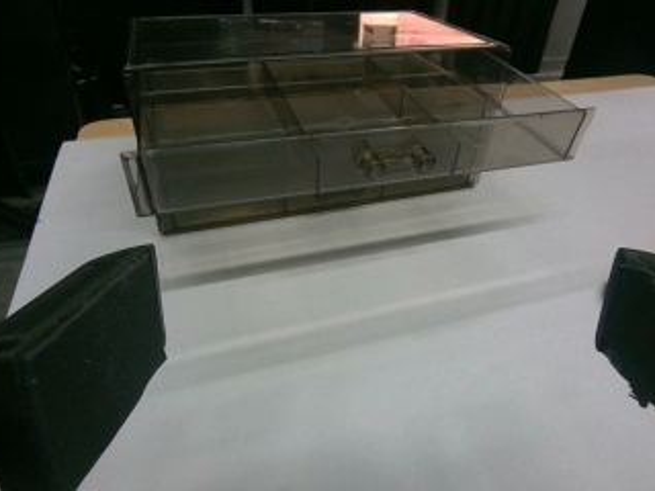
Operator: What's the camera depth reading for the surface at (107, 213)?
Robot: 30.9 centimetres
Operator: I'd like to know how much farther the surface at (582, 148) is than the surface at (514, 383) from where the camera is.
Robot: 20.6 centimetres
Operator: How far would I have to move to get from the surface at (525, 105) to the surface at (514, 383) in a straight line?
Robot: 16.5 centimetres
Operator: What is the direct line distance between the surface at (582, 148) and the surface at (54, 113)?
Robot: 148.4 centimetres
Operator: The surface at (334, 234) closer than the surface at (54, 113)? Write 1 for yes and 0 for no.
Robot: 1
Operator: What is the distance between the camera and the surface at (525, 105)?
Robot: 26.6 centimetres
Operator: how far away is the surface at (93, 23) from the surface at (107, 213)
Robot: 167.6 centimetres
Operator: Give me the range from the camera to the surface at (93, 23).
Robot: 161.8 centimetres
